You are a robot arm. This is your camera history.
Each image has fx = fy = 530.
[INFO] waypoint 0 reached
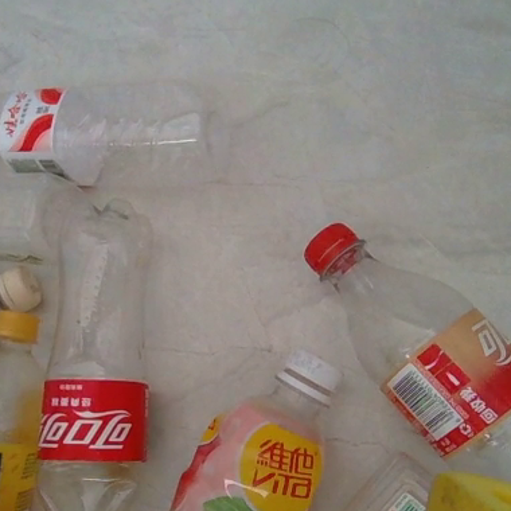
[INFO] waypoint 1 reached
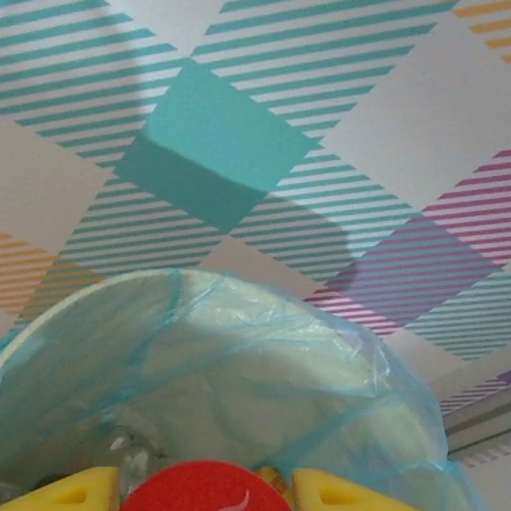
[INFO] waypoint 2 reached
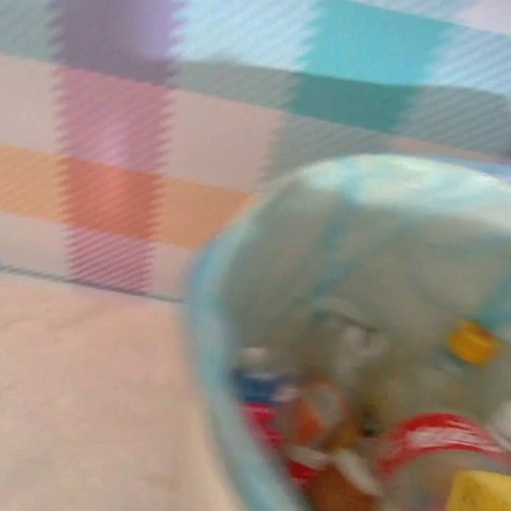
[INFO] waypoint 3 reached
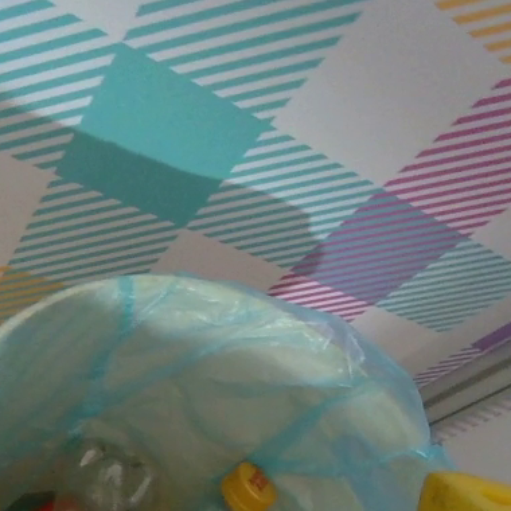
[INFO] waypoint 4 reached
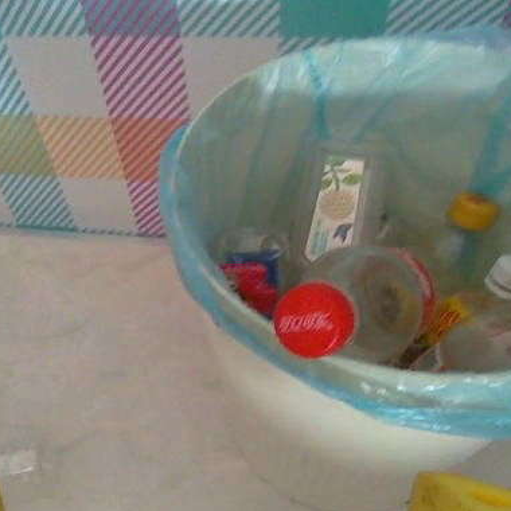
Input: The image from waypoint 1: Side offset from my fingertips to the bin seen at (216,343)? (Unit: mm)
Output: Right 9 mm
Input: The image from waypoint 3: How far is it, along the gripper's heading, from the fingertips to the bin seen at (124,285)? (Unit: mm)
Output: 132 mm
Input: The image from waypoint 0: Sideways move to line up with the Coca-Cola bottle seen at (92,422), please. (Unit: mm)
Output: Left 61 mm
